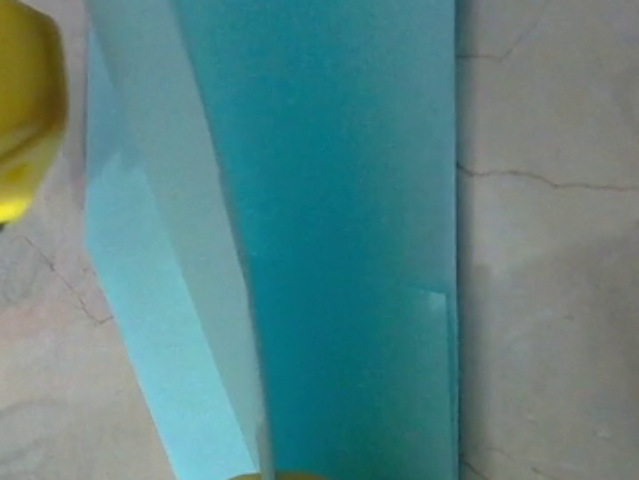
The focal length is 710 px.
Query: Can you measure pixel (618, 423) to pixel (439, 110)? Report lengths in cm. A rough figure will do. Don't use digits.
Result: Four centimetres
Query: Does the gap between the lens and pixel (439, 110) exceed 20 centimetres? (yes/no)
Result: No
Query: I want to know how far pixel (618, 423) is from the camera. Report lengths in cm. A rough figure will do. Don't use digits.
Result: Seven centimetres
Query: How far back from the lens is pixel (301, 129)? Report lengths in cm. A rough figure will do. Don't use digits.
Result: Ten centimetres
